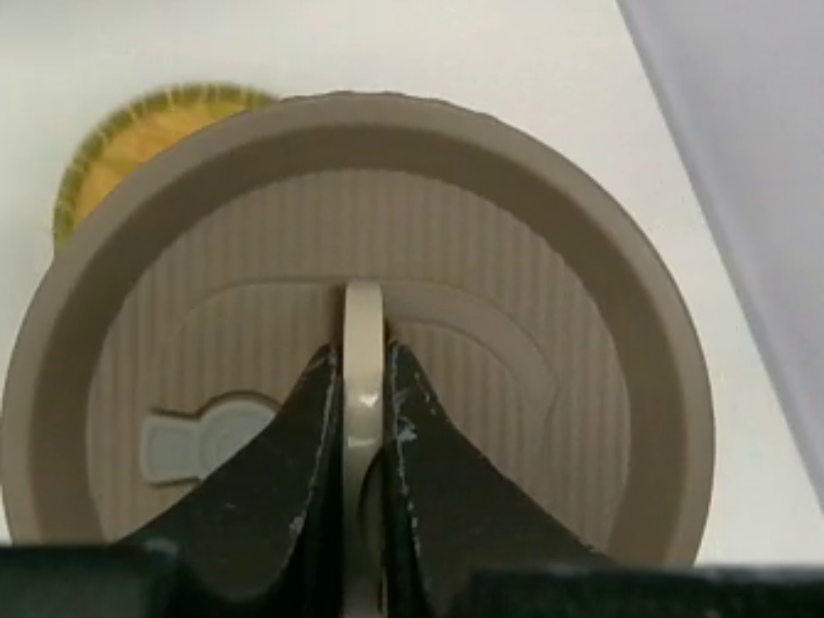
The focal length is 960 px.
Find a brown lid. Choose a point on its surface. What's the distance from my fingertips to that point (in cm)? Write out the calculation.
Where the fingertips would meet: at (363, 369), depth ≈ 14.9 cm
Brown lid: at (194, 290), depth ≈ 15.4 cm
Forward = object depth - fingertip depth = 15.4 - 14.9 = 0.5 cm
Right of the fingertips ≈ -2.7 cm
Down from the fingertips ≈ -1.2 cm
Straight-line distance = sqrt(forward^2 + right^2 + down^2) = sqrt(0.5^2 + (-2.7)^2 + (-1.2)^2) = 3.0 cm
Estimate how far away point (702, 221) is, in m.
0.667
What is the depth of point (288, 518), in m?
0.085
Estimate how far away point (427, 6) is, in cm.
63.1
